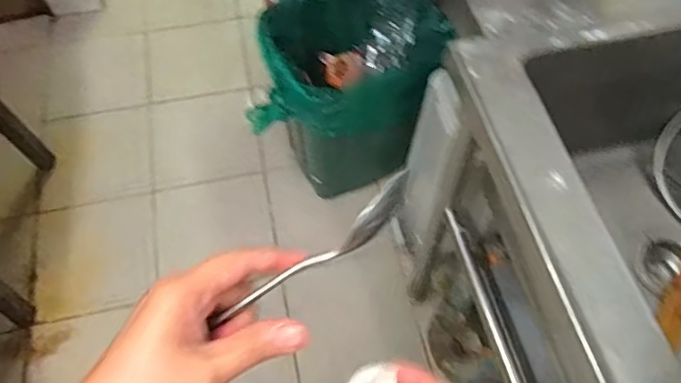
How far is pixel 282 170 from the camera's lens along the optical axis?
150.7 centimetres

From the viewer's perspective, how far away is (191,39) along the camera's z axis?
5.827 ft

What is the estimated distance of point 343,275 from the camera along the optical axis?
1623 millimetres

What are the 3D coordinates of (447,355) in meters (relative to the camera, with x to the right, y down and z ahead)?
(0.221, 0.334, 1.159)

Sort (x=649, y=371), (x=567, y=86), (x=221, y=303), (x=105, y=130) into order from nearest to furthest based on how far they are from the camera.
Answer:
(x=221, y=303), (x=649, y=371), (x=567, y=86), (x=105, y=130)

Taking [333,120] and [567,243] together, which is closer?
[567,243]

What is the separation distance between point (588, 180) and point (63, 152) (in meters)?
1.363

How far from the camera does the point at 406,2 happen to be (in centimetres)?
120.3

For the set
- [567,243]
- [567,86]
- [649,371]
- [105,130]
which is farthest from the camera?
[105,130]

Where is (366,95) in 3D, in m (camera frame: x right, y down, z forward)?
(0.057, -0.211, 1.189)

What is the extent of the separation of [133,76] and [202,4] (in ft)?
1.049

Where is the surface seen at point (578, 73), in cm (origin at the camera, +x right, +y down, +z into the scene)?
(42.3, -21.0, 95.5)

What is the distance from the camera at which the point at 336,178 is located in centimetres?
147.2

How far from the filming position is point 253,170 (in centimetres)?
162.5

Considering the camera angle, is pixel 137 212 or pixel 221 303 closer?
pixel 221 303

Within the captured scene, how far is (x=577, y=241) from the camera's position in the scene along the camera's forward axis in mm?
544

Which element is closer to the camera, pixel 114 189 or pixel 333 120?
pixel 333 120

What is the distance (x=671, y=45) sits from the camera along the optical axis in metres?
0.880

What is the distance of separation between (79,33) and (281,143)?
33.37 inches

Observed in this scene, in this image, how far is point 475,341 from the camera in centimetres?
114.0

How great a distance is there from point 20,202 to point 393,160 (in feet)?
3.315

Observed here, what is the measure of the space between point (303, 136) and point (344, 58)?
0.222m

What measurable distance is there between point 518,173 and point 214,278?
367 millimetres
